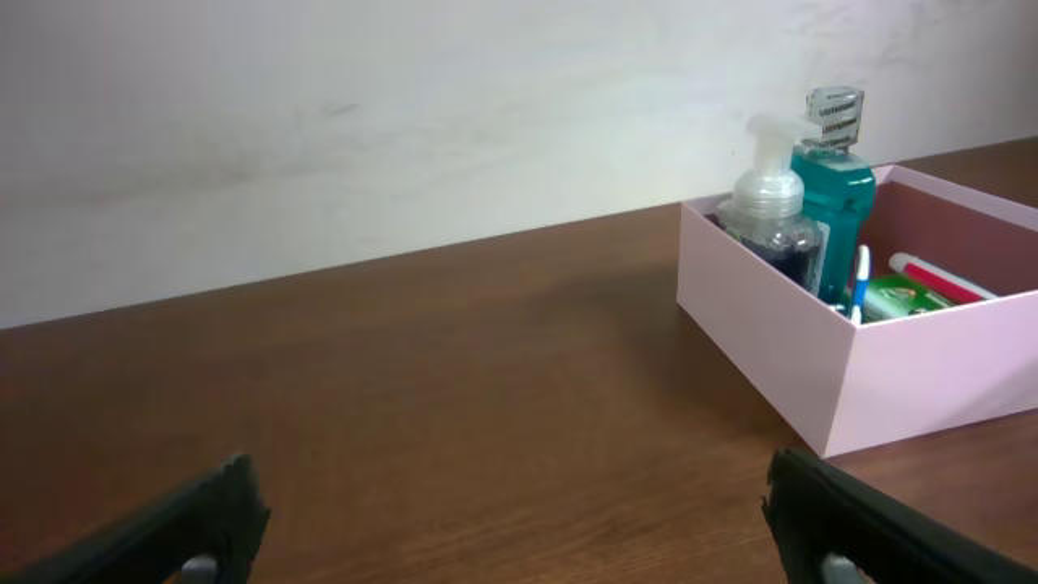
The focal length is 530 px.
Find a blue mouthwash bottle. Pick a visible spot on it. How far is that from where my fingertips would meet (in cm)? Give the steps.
Where the fingertips would meet: at (516, 479), depth ≈ 9.5 cm
Blue mouthwash bottle: at (837, 177), depth ≈ 33.5 cm
Forward = object depth - fingertip depth = 33.5 - 9.5 = 24.0 cm
Right of the fingertips ≈ 20.3 cm
Down from the fingertips ≈ -10.8 cm
Straight-line distance = √(forward² + right² + down²) = √(24.0² + 20.3² + (-10.8)²) = 33.2 cm
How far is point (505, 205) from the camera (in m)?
0.63
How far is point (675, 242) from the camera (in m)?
0.56
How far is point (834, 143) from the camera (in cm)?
33.9
